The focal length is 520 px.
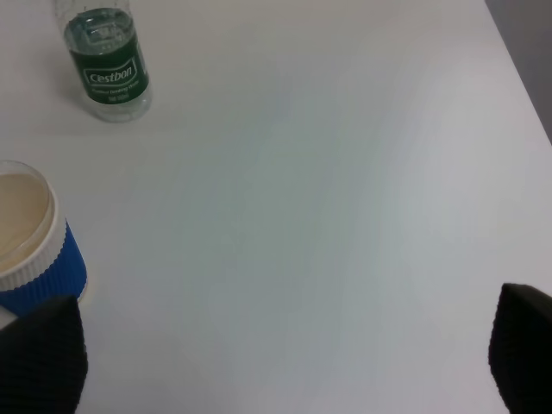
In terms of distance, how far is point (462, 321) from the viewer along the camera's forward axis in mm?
359

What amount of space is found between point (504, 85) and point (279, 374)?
366 millimetres

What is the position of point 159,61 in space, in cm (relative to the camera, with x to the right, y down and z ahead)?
(-11.3, -13.9, 50.4)

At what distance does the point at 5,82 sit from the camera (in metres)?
0.471

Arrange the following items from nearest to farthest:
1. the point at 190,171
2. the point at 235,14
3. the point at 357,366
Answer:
the point at 357,366
the point at 190,171
the point at 235,14

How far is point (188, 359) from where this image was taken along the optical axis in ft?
1.078

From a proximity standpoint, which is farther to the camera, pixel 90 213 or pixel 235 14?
pixel 235 14

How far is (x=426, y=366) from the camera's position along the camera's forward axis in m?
0.338

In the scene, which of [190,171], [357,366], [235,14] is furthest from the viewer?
[235,14]

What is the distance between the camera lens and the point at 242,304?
1.162 ft

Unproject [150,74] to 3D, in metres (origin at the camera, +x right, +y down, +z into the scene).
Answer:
(-0.118, -0.123, 0.491)

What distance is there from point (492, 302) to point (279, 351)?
15.4 centimetres

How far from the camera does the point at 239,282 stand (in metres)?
0.365

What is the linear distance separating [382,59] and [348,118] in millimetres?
98

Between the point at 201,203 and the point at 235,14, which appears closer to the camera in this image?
the point at 201,203

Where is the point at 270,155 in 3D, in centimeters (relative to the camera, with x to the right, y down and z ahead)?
(-0.6, -4.3, 44.1)

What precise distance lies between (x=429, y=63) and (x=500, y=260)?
0.231 metres

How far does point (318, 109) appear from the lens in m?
0.481

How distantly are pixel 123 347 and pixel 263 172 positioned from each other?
174mm

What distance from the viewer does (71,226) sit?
382 mm

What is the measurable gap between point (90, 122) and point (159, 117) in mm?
57

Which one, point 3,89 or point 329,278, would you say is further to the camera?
point 3,89

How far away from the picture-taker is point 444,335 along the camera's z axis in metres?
0.351
